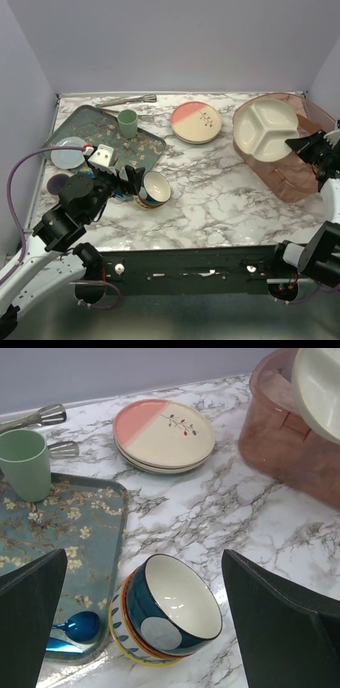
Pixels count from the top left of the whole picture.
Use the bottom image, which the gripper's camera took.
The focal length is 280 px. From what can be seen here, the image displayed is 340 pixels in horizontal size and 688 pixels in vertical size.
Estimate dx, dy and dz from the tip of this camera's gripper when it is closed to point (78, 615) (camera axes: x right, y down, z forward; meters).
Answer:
(-0.108, 0.111, 0.216)

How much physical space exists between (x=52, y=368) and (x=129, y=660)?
58.8 centimetres

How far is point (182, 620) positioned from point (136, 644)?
0.062 meters

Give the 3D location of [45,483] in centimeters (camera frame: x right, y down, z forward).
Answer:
(-21.0, -5.8, 45.8)

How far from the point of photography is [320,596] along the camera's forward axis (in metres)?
0.087

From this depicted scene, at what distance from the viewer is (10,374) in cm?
54.8

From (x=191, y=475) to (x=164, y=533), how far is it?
154 mm

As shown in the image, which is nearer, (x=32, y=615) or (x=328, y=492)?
(x=32, y=615)

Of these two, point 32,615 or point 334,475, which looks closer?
point 32,615

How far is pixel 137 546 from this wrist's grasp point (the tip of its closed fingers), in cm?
32.1

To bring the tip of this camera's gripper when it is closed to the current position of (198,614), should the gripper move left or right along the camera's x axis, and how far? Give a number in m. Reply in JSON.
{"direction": "right", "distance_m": 0.045}

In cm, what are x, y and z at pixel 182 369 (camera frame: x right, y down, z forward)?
(3.4, -39.2, 73.6)

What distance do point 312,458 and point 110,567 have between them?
0.405 metres

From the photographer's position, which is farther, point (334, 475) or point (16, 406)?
point (16, 406)

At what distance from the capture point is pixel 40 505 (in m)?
0.473

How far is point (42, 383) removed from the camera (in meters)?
0.593

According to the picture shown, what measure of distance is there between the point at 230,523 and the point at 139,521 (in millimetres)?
169

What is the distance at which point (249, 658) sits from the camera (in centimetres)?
11.0

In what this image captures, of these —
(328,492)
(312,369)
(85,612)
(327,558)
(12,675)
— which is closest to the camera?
(12,675)

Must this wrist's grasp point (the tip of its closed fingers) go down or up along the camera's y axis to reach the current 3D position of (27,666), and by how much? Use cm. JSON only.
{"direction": "down", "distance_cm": 3.6}

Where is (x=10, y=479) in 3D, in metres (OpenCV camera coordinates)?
(-0.252, -0.060, 0.423)

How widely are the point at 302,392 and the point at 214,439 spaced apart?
0.635ft

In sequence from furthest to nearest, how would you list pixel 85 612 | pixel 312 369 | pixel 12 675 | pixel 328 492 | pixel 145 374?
pixel 145 374 > pixel 328 492 > pixel 312 369 > pixel 85 612 > pixel 12 675

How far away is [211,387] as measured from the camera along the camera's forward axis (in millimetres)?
772

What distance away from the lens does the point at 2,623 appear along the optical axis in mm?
86

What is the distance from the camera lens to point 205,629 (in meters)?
0.288

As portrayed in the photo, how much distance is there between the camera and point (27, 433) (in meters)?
0.431
